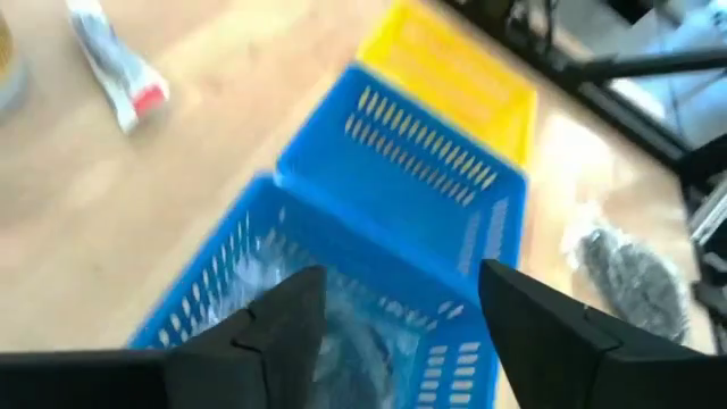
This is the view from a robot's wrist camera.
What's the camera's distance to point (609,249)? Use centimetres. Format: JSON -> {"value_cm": 34.3}
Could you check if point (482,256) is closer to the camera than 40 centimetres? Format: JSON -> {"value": true}
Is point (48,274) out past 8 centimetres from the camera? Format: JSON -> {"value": true}
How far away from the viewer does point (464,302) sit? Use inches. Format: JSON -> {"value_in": 8.0}
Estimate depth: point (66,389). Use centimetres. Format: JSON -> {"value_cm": 3.7}
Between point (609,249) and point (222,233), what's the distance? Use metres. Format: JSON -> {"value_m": 0.345}
